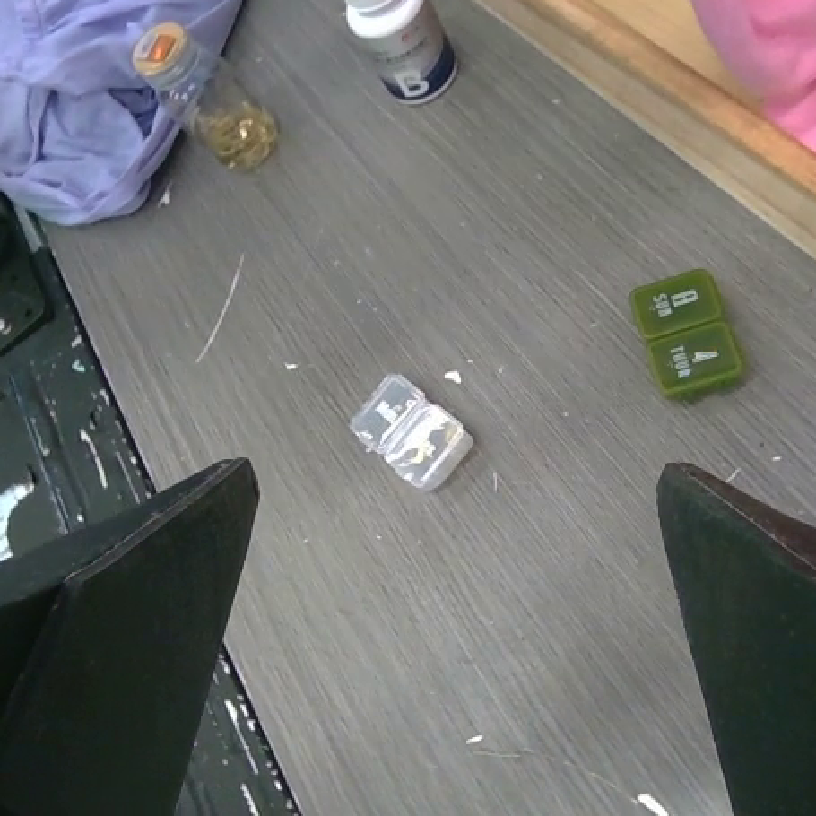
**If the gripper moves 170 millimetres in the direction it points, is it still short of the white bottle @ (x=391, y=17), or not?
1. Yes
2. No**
1

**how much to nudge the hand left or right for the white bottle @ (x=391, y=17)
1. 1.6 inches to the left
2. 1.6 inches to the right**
1

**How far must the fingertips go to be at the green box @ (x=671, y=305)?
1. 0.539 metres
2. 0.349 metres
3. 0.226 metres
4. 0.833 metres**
3

